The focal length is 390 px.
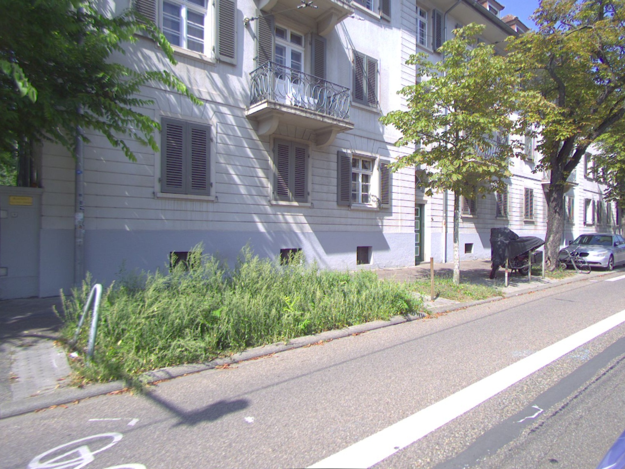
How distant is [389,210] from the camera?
45.5 ft

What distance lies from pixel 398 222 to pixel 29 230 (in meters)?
10.8

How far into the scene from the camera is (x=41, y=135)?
6676 millimetres

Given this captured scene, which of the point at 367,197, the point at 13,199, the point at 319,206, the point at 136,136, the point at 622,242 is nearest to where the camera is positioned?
the point at 13,199

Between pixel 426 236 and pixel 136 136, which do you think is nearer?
pixel 136 136

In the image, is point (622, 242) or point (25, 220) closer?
point (25, 220)

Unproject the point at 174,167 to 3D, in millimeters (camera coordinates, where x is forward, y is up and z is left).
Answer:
(9228, 1517, 3225)

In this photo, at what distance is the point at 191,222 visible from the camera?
950 cm

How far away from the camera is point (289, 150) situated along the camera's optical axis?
11130 millimetres

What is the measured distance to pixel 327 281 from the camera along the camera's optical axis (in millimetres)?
6843

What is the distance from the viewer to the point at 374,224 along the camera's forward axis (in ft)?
43.9

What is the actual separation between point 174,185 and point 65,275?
2805mm

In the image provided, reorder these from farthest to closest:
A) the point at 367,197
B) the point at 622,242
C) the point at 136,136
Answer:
1. the point at 622,242
2. the point at 367,197
3. the point at 136,136

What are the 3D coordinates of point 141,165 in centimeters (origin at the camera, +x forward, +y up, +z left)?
(878, 147, 377)

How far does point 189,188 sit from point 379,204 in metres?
6.65

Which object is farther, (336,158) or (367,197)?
(367,197)

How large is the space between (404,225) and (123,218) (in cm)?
951

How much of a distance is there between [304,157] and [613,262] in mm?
13007

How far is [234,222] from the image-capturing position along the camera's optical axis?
33.5ft

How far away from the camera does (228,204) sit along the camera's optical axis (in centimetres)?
1008

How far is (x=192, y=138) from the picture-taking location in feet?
31.0

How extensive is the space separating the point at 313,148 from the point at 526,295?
693 cm

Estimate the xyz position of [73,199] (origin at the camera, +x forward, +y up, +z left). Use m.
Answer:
(7.98, 0.68, 4.76)
